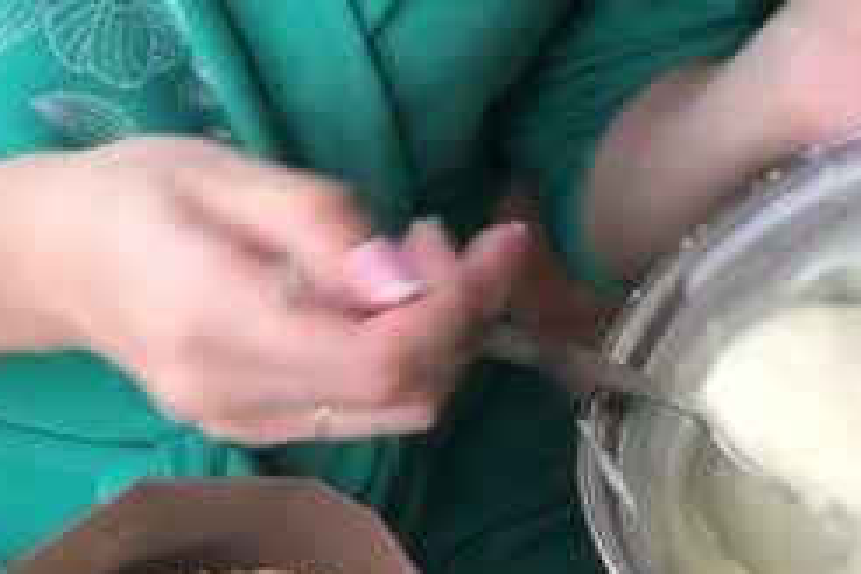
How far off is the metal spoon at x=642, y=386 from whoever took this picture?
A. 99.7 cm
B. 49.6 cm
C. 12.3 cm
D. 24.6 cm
A
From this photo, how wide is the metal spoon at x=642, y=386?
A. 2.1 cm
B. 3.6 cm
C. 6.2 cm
B
